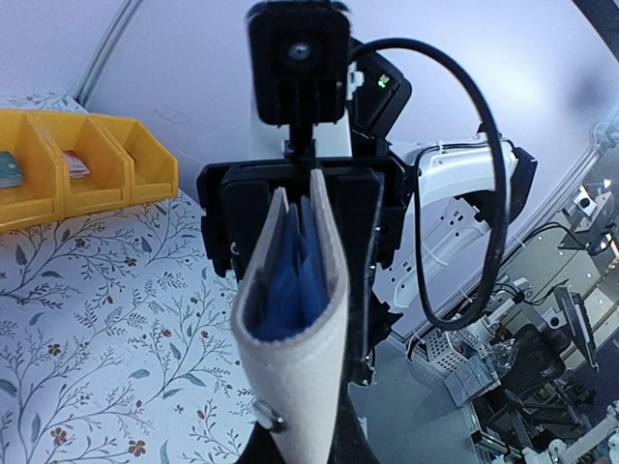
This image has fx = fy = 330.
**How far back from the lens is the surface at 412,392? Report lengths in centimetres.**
61.8 cm

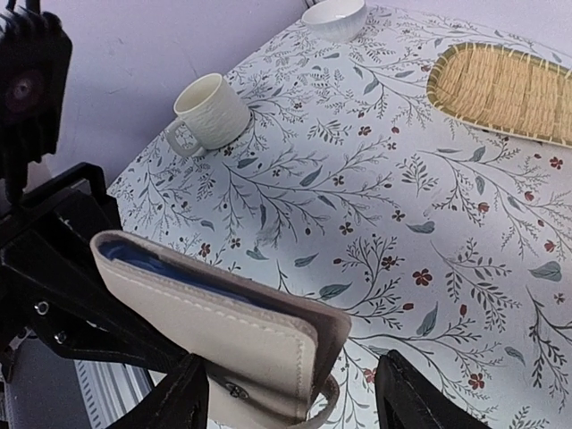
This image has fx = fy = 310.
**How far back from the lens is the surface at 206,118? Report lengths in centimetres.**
41.6 cm

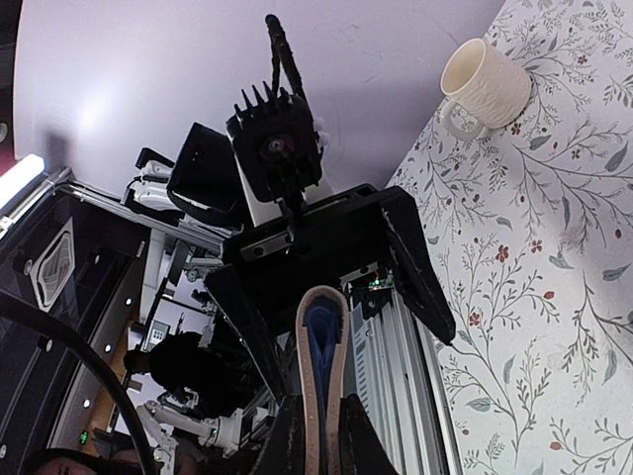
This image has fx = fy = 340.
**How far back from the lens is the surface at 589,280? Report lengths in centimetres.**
21.6 cm

